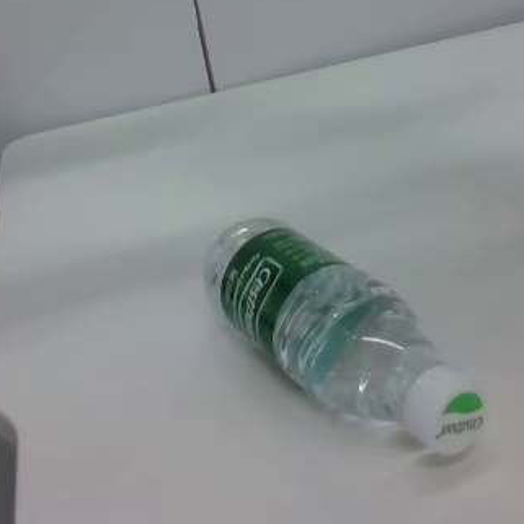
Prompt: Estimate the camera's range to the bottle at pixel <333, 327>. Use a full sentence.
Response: Measured from the camera, the bottle at pixel <333, 327> is 440 mm away.

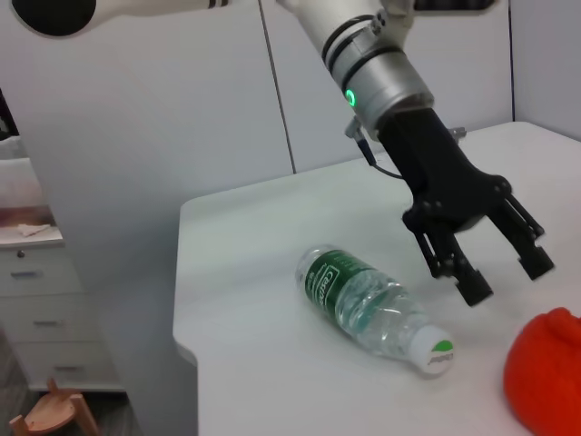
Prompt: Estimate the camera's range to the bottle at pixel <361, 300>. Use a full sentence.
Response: Measured from the camera, the bottle at pixel <361, 300> is 450 mm away.

